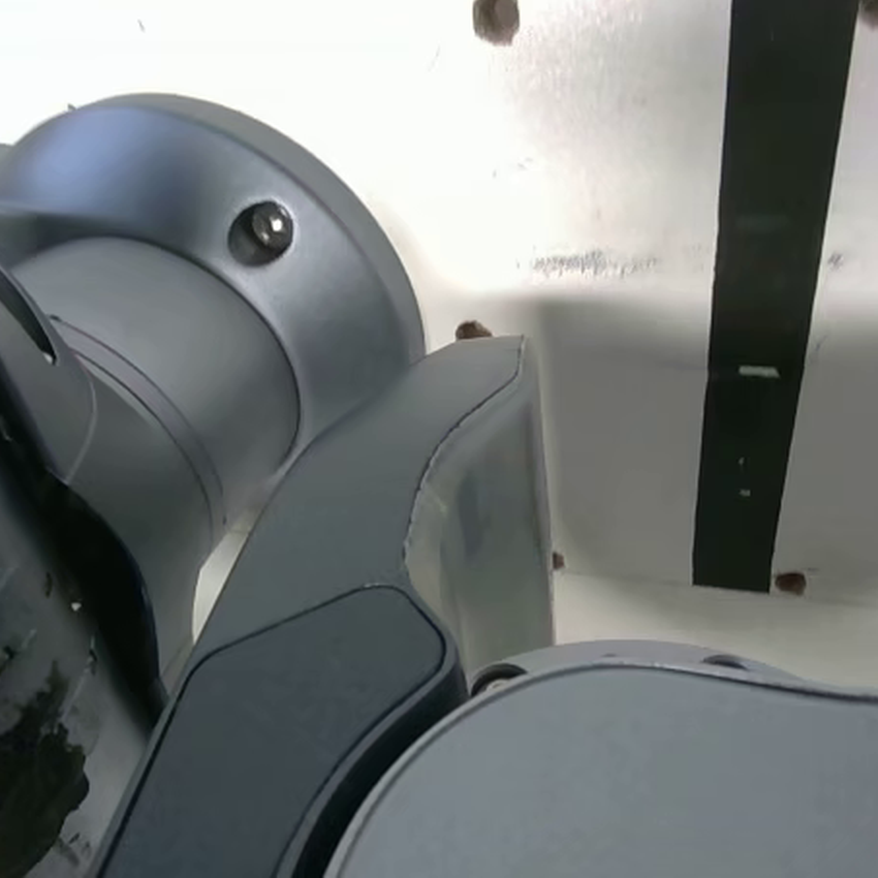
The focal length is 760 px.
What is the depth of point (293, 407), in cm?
16.1
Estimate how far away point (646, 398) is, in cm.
17.1
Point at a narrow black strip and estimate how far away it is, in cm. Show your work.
Position in the image: (766, 278)
Endpoints: (716, 257), (819, 272)
Size in pixels = sqrt((819 - 716)^2 + (272 - 257)^2) = 104 px
Actual size ≈ 2.0 cm
Depth = focal length * actual size / size in pixels = 760 * 2.0 / 104 = 14.6 cm
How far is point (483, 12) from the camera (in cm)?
13.1
